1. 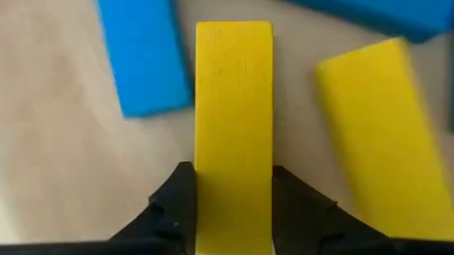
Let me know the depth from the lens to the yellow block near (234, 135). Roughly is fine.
About 93 millimeters.
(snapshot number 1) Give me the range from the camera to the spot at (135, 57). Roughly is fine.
About 103 millimeters from the camera.
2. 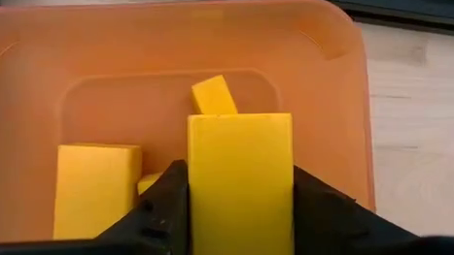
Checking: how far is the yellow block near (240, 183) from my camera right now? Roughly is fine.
Maybe 90 millimeters.
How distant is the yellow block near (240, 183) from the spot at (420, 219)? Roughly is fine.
They're about 133 millimeters apart.
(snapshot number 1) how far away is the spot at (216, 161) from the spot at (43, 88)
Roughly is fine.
About 76 millimeters.
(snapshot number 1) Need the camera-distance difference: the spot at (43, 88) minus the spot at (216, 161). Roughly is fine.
The gap is 25 millimeters.
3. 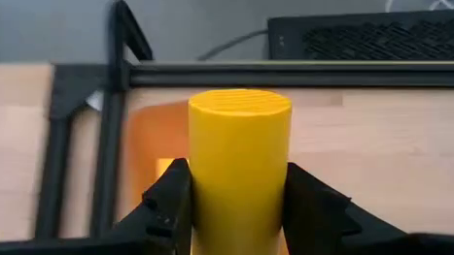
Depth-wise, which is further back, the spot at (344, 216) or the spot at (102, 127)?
That would be the spot at (102, 127).
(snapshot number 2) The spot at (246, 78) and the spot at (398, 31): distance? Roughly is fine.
~88 millimeters
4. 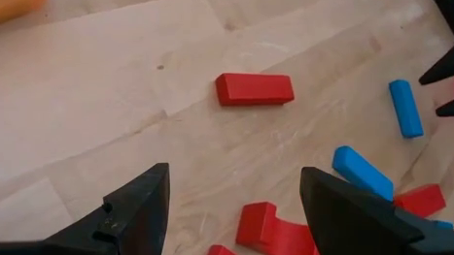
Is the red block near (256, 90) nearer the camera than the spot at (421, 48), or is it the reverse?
The red block near (256, 90), by the look of it.
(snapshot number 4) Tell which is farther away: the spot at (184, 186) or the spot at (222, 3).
The more distant is the spot at (222, 3).
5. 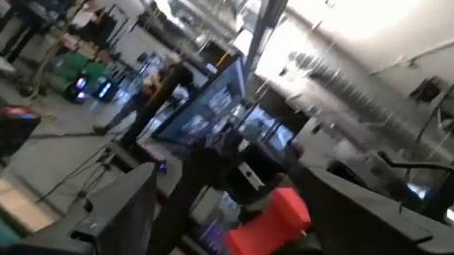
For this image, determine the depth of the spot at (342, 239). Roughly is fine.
Around 86 millimeters.
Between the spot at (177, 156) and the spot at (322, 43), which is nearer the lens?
The spot at (177, 156) is nearer the lens.
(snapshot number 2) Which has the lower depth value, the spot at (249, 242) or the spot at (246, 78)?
It's the spot at (249, 242).
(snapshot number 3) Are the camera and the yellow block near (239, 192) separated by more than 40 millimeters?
Yes
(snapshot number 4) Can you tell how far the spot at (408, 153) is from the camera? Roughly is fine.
Approximately 413 millimeters.
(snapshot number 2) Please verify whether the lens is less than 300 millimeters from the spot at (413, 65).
Yes
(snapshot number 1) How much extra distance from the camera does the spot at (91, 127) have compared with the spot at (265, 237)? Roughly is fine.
Just about 24 millimeters.
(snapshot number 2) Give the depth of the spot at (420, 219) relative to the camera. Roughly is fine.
172 millimeters.
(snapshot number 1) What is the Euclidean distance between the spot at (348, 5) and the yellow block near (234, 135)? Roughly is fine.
Somewhere around 55 millimeters.
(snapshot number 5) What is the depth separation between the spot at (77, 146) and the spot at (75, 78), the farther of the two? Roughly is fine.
That's about 1045 millimeters.
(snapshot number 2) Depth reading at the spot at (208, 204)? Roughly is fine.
89 millimeters, roughly.
